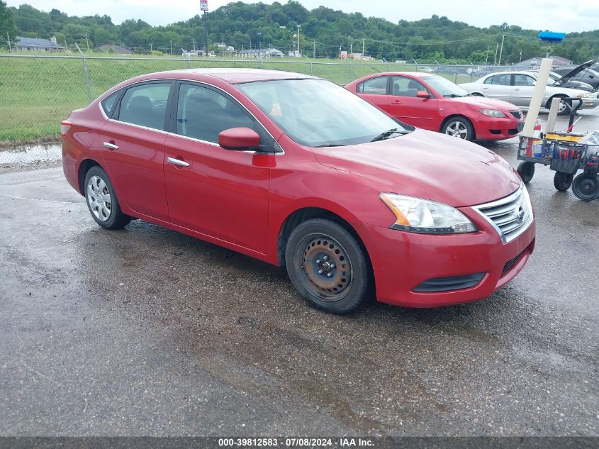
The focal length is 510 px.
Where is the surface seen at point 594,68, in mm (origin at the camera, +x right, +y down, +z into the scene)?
(14250, -7536, 24594)

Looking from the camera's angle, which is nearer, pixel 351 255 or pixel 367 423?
pixel 367 423

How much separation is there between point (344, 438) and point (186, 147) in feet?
9.14

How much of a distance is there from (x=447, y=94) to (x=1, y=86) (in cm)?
1622

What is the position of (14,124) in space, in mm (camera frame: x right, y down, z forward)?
(-7121, -2498, 12719)

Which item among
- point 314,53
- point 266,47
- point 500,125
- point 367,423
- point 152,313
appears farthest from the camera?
point 266,47

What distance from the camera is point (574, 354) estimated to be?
3.15m

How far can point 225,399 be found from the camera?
2760mm

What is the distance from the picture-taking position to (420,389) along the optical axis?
285 centimetres

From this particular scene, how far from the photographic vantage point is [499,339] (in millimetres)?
3346

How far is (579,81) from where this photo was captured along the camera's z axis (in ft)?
67.0

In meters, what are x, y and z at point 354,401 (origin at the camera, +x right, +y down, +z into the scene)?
(0.29, 0.95, 2.74)

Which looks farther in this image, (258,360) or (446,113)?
(446,113)

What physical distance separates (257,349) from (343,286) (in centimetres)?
75

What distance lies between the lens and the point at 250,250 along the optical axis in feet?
13.4

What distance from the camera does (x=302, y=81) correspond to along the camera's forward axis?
185 inches

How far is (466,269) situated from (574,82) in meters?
19.1

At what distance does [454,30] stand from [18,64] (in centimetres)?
5682

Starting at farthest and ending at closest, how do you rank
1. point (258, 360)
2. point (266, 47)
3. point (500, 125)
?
point (266, 47) → point (500, 125) → point (258, 360)

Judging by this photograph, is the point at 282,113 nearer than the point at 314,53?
Yes

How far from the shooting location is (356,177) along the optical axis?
3.40m

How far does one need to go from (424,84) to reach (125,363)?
31.4 feet

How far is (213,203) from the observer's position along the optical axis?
4191 millimetres
